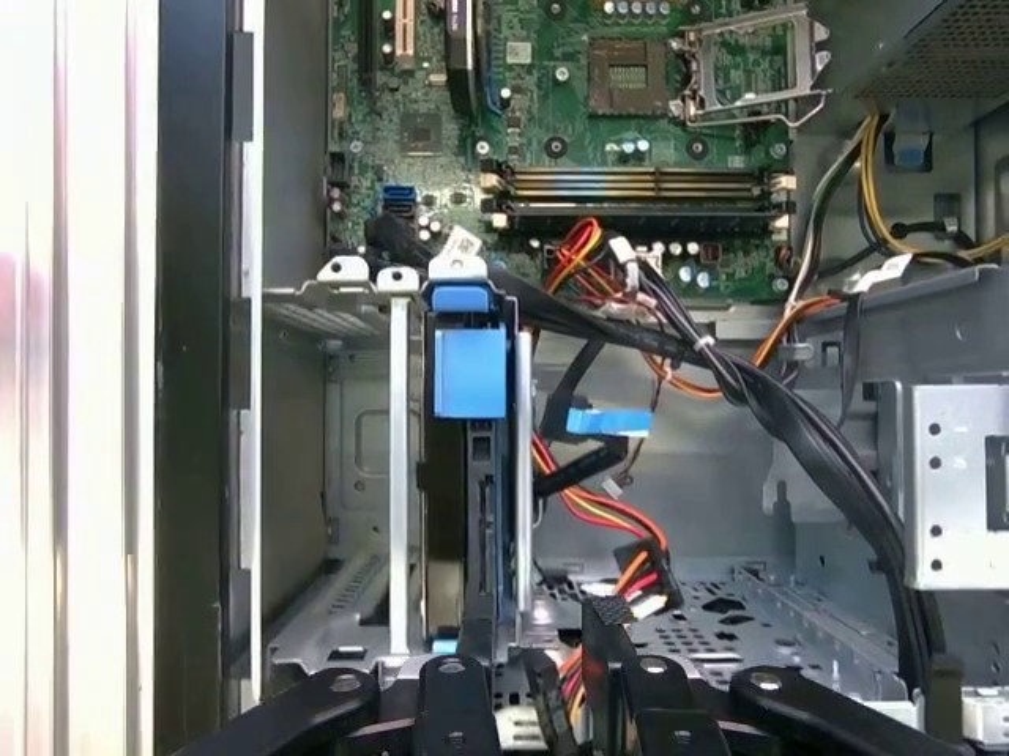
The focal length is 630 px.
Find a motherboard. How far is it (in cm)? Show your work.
Location: (510, 118)
Edges: (329, 146), (791, 151)
Apparent span = sqrt((791 - 329)**2 + (151 - 146)**2) = 462 px
Actual span ~ 24.4 cm
Depth = focal length * actual span / apparent span = 630 * 24.4 / 462 = 33.3 cm
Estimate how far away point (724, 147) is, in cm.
32.9
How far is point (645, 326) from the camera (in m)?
0.28
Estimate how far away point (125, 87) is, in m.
0.35
